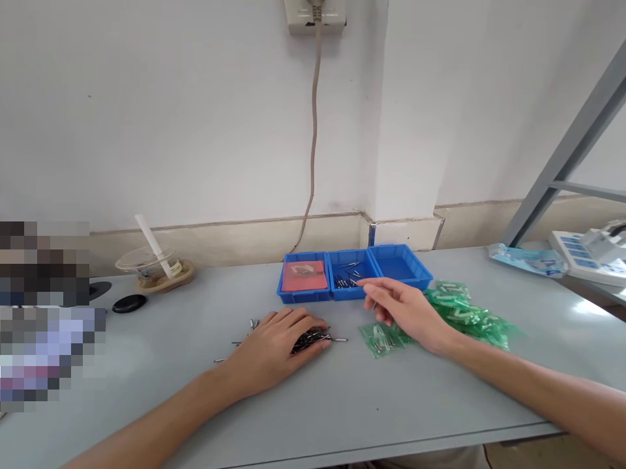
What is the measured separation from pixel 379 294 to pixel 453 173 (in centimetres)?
44.1

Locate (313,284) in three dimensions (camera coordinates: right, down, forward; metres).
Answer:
(0.003, 0.127, 0.391)

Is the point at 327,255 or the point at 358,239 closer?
the point at 327,255

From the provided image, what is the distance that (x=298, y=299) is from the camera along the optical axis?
40.4cm

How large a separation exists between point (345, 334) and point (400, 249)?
0.925 ft

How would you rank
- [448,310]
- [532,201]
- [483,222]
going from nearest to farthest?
[448,310]
[532,201]
[483,222]

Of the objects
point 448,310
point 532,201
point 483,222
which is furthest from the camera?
point 483,222

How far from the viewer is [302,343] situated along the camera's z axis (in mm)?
322

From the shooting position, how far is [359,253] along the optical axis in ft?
1.622

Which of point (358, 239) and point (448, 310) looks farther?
point (358, 239)

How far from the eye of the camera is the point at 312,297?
1.315ft

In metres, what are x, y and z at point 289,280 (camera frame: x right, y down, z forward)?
(-0.044, 0.120, 0.411)

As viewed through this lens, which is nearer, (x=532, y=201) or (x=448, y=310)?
(x=448, y=310)

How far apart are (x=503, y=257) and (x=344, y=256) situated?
367 mm

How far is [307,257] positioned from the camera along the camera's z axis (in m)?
0.504

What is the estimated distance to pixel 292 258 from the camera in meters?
0.509

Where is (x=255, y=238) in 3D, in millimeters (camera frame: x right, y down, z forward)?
(-157, 15, 594)

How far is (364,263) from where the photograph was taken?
499 millimetres

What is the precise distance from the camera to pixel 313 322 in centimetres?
32.1

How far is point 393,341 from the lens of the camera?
1.018ft

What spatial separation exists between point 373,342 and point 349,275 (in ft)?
0.586

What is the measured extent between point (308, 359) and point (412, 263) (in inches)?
12.33

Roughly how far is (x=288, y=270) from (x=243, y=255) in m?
0.251
